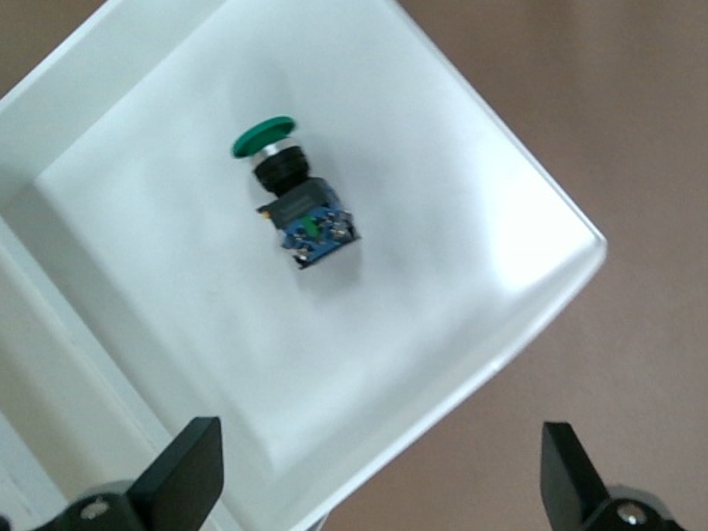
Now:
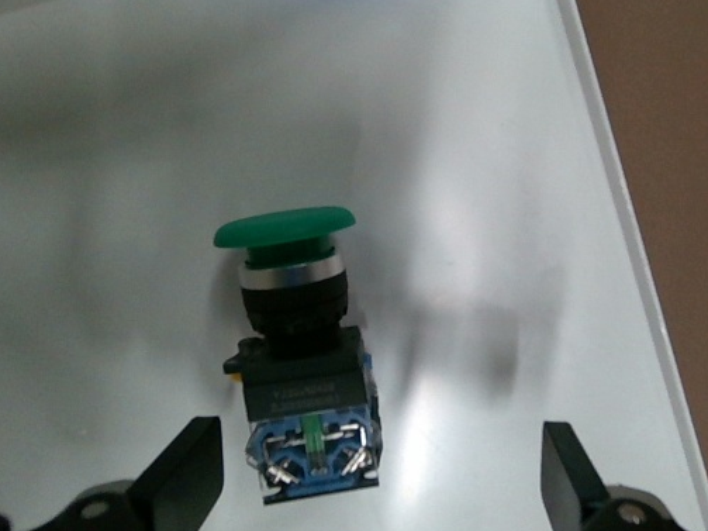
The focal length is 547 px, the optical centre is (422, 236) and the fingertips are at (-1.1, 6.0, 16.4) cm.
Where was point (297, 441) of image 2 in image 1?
[304, 234]
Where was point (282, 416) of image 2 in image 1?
[290, 221]
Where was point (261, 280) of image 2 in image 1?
[256, 161]
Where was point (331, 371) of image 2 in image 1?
[304, 190]
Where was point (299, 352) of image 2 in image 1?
[288, 190]
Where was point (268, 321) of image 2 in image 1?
[268, 178]
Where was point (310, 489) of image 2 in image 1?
[318, 254]
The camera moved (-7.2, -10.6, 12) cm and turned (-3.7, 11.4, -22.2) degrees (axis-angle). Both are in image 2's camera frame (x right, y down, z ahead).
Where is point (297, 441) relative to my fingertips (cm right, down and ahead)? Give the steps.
Match in image 1: (304, 234)
Lens distortion: small
Corrected for the turn = (304, 234) rotated by (3.7, -11.4, 22.2) degrees = (203, 129)
Shift in y = 129 - 441 = -312 px
Pixels from centre = 129 - 236 = -107 px
Depth = (focal length × move down - pixels from centre × move ahead) / shift = (547 × (-10.6) - (-107) × 12) / (-312) = (-5798.2 - (-1284)) / (-312) = -4514.2 / (-312) = 14.5 cm
Right of the camera = (x - centre x) × depth / focal length = (297 - 422) × 14.5 / 547 = -3.3 cm
Down from the camera = (y - centre y) × depth / focal length = (441 - 236) × 14.5 / 547 = 5.4 cm
Offset = (right, down, depth) - fingertips = (-3.3, 5.4, 14.5) - (-1.1, 6.0, 16.4) = (-2.2, -0.6, -1.9) cm
Would closing now pinch that exact spot? maybe
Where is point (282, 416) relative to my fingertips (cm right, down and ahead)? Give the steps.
Match in image 1: (290, 221)
Lens distortion: small
Corrected for the turn = (290, 221) rotated by (3.7, -11.4, 22.2) degrees = (193, 109)
Shift in y = 109 - 416 = -307 px
Pixels from centre = 109 - 236 = -127 px
Depth = (focal length × move down - pixels from centre × move ahead) / shift = (547 × (-10.6) - (-127) × 12) / (-307) = (-5798.2 - (-1524)) / (-307) = -4274.2 / (-307) = 13.9 cm
Right of the camera = (x - centre x) × depth / focal length = (282 - 422) × 13.9 / 547 = -3.6 cm
Down from the camera = (y - centre y) × depth / focal length = (416 - 236) × 13.9 / 547 = 4.6 cm
Offset = (right, down, depth) - fingertips = (-3.6, 4.6, 13.9) - (-1.1, 6.0, 16.4) = (-2.5, -1.4, -2.5) cm
Would closing now pinch that exact spot? maybe
